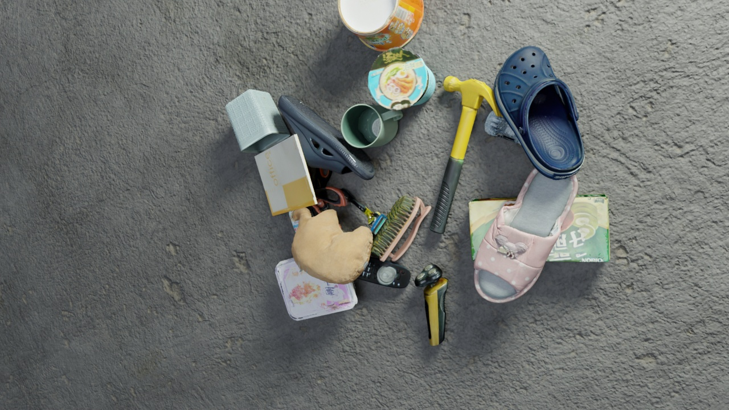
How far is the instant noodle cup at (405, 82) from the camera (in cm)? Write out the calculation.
Edge pixels: (367, 79), (435, 79)
Actual size parallel to the image plane ≈ 12.6 cm
Size in the image = 435 - 367 = 68 px
Focal length ≈ 520 px
Distance = focal length · actual size / size in the image = 520 · 12.6 / 68 = 96.4 cm
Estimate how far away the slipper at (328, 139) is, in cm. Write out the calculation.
Edge pixels: (277, 101), (373, 177)
Actual size parallel to the image plane ≈ 25.0 cm
Size in the image = √((373 - 277)² + (177 - 101)²) = 122 px
Distance = focal length · actual size / size in the image = 520 · 25.0 / 122 = 106.6 cm
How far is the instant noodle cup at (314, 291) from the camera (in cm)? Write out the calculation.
Edge pixels: (280, 289), (354, 289)
Actual size parallel to the image plane ≈ 16.4 cm
Size in the image = 354 - 280 = 74 px
Distance = focal length · actual size / size in the image = 520 · 16.4 / 74 = 115.2 cm
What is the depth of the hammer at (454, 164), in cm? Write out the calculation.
Edge pixels: (454, 76), (439, 234)
Actual size parallel to the image plane ≈ 30.2 cm
Size in the image = √((454 - 439)² + (234 - 76)²) = 159 px
Distance = focal length · actual size / size in the image = 520 · 30.2 / 159 = 98.8 cm
